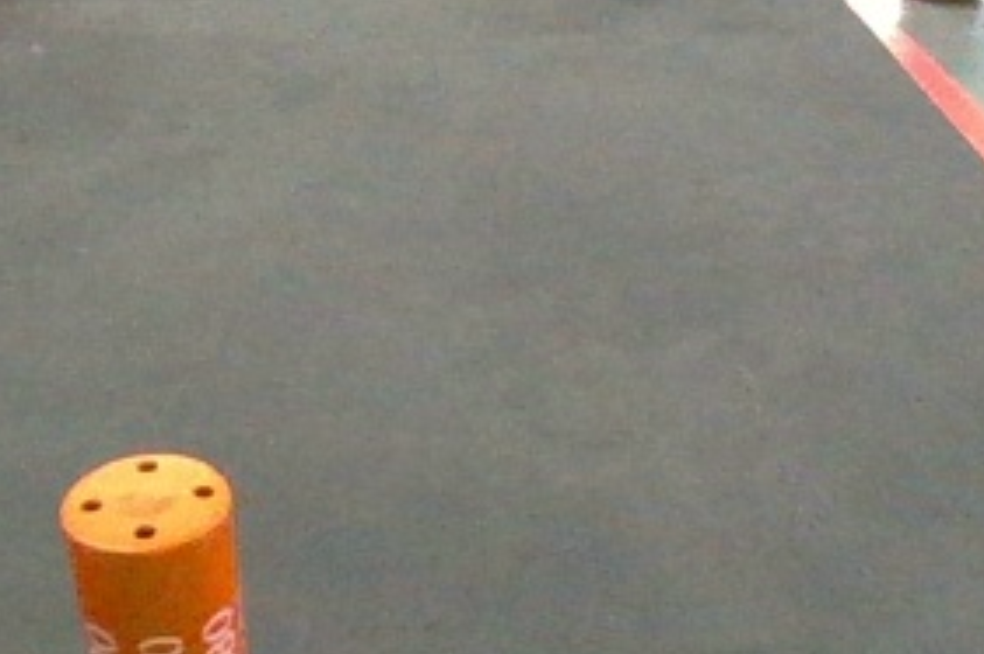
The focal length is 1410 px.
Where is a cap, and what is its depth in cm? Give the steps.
Location: (152, 501)
Opposite edges: (64, 505), (229, 505)
Size in the image = 229 − 64 = 165 px
Actual size ≈ 4.3 cm
Distance from the camera = focal length × actual size ÷ size in the image = 1410 × 4.3 ÷ 165 = 36.7 cm
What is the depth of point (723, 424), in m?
0.581
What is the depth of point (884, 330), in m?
0.665
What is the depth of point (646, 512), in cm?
51.9
